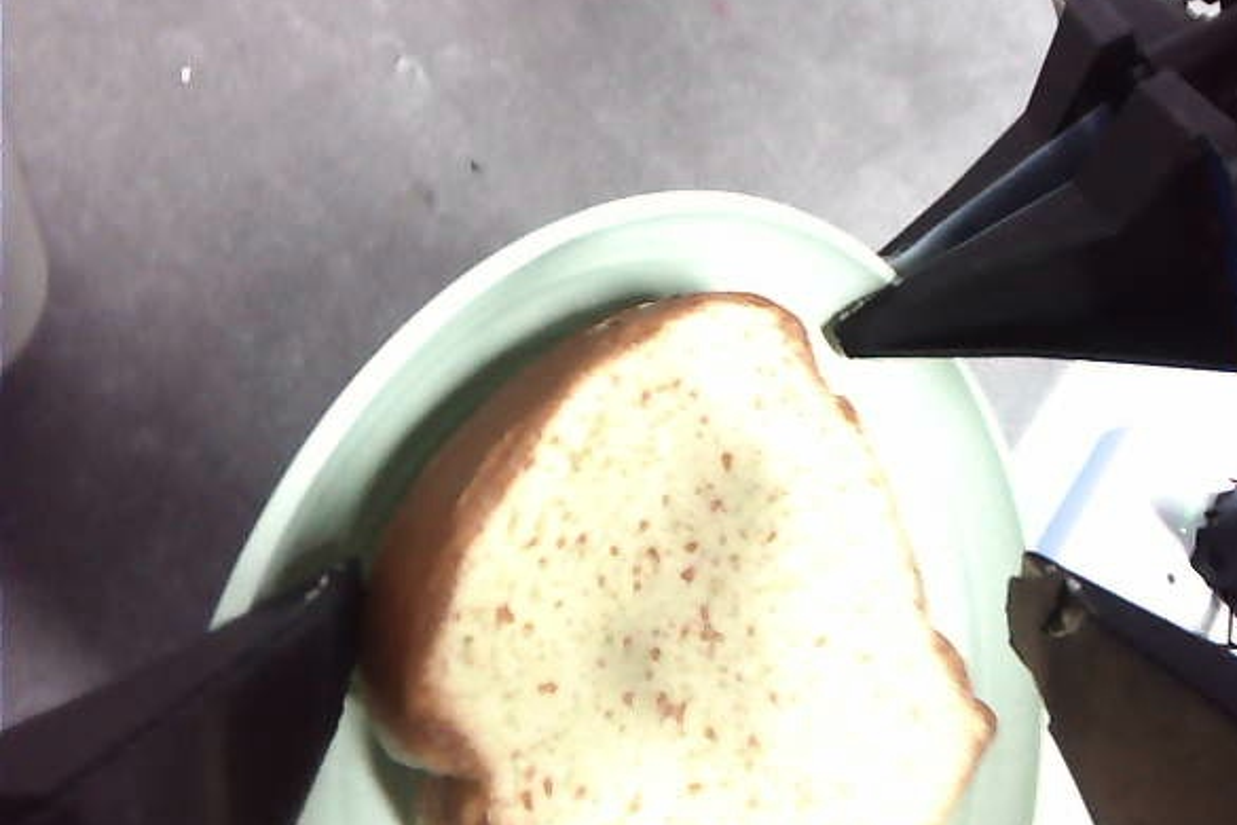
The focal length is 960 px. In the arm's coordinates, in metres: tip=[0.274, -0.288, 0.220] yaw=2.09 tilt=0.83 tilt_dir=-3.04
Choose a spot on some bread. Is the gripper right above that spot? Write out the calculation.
Bread: pixel (667, 616)
Going straight down, the gripper lands at: (691, 589)
Offset right in the picture ≈ -0.007 m
Offset up in the picture ≈ -0.005 m
Picture right, in the arm's axes = (cos(yaw), sin(yaw)) = (cos(2.09), sin(2.09)) = (-0.496, 0.868)
Picture up, in the arm's axes = (-sin(yaw), cos(yaw)) = (-0.868, -0.496)
Move = offset right · picture right + offset up · picture up = -0.007 · (-0.496, 0.868) + (-0.005) · (-0.868, -0.496) = (0.008, -0.004) m
Goal = tip + move = (0.274, -0.288) + (0.008, -0.004) = (0.282, -0.292) m
Length of the move = √(0.008² + (-0.004)²) = 0.009 m
Lined up (within 0.02 m)? 0.009 < 0.02, so yes
